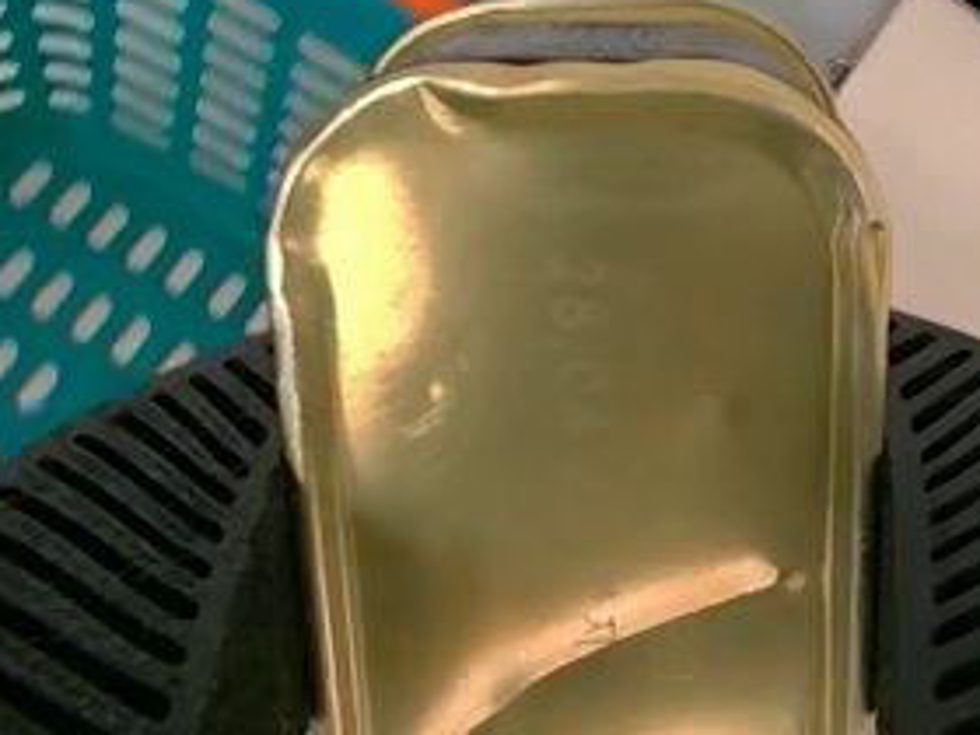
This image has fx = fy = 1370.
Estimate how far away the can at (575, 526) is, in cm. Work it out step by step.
Physical size: about 4.5 cm
Endpoints: (310, 541), (866, 510)
Size in pixels = sqrt((866 - 310)^2 + (541 - 510)^2) = 557 px
Distance from the camera = focal length * physical size / size in pixels = 1370 * 4.5 / 557 = 11.1 cm
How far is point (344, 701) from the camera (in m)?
0.114
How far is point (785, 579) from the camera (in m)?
0.112
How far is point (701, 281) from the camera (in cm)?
10.6
